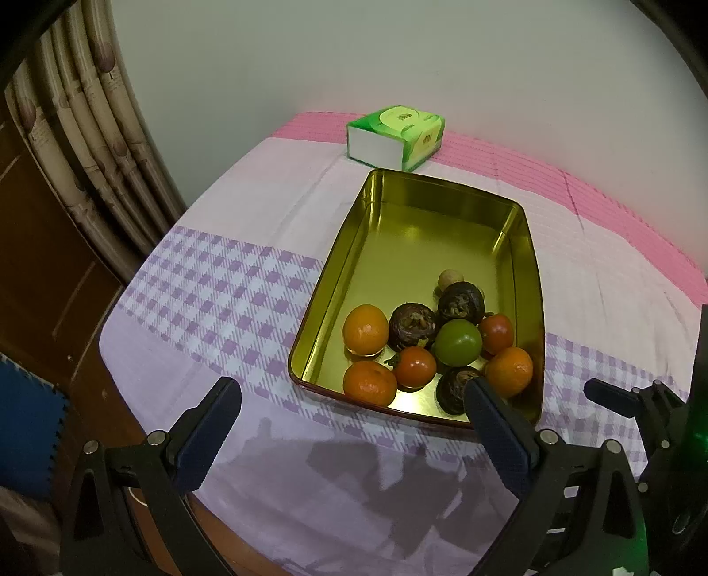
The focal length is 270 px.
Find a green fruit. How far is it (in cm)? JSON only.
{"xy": [457, 342], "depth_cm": 18.5}
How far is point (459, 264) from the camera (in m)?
0.26
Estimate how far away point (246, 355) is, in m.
0.22
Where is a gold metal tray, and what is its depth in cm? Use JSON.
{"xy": [412, 231], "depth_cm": 28.7}
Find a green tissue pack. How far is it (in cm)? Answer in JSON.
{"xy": [396, 135], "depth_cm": 29.9}
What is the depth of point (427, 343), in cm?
20.7
